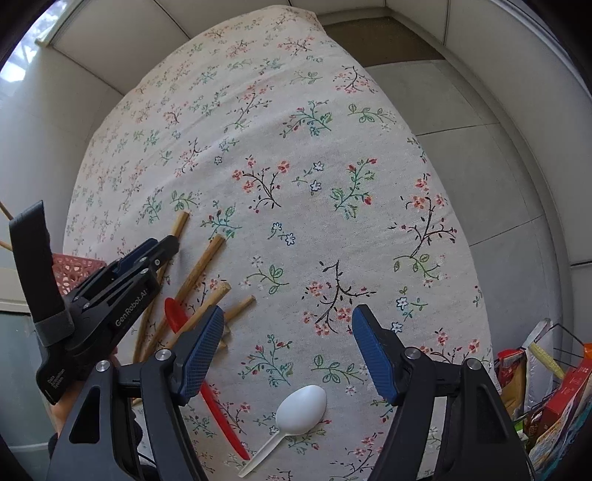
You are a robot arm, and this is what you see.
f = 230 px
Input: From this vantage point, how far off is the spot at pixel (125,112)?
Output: 327 mm
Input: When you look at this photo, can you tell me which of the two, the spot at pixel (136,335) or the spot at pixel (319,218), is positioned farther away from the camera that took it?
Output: the spot at pixel (136,335)
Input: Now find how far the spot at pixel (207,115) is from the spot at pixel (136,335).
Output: 286 mm
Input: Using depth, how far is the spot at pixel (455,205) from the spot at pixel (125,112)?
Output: 770 mm
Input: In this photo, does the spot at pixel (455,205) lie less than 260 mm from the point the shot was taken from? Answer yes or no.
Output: no
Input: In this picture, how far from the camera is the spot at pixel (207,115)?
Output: 234 mm
